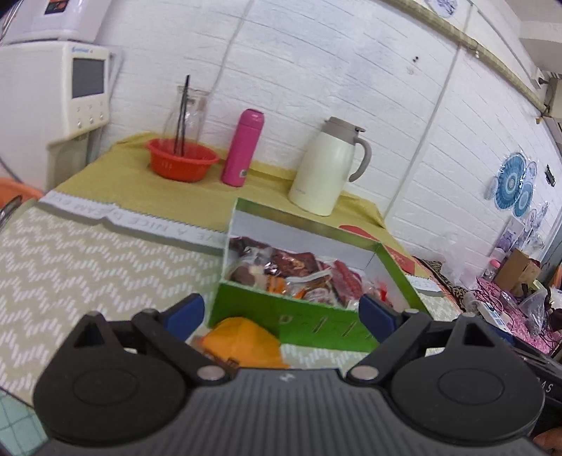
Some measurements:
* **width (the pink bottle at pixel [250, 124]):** 5.9 centimetres
